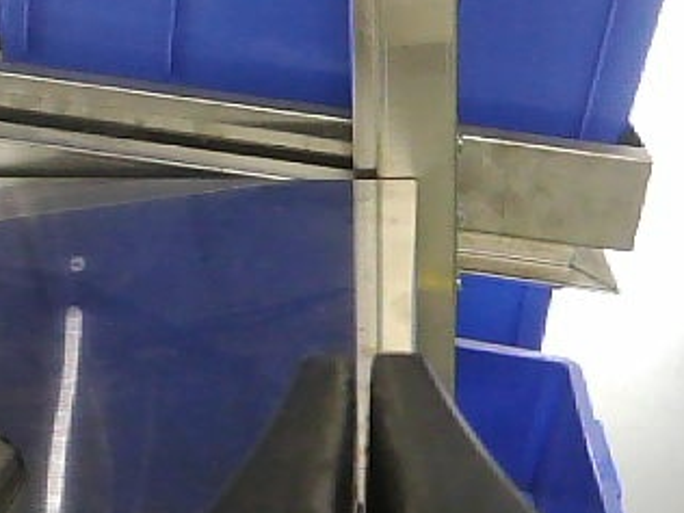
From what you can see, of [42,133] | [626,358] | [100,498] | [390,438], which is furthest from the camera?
[626,358]

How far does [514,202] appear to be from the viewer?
70.7 cm

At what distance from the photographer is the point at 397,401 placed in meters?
0.109

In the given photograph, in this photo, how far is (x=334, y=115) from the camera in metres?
0.691

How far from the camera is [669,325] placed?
6.874 ft

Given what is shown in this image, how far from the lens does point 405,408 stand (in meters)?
0.108

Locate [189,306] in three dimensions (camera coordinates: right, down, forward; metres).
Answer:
(-0.072, 0.023, 0.510)

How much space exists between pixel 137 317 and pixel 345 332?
0.098 m

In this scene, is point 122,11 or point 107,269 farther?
point 122,11

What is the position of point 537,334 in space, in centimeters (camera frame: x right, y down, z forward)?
(24.3, 9.6, 133.8)

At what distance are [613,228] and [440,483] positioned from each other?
0.638 metres

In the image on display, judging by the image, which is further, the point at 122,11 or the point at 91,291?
the point at 122,11

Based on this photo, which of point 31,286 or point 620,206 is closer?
point 31,286

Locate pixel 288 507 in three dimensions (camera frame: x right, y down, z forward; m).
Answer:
(-0.004, 0.021, 0.091)

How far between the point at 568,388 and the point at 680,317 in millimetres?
1011

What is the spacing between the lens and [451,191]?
25.57 inches

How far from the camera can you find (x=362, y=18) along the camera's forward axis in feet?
2.010

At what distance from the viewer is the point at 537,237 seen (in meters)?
0.716

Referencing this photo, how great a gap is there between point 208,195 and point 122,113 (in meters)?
0.114

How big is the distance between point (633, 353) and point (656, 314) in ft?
0.535

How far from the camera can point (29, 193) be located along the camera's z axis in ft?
2.105

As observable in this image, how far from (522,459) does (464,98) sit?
27.63 inches

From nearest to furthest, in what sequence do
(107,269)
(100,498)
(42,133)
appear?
(100,498) → (107,269) → (42,133)
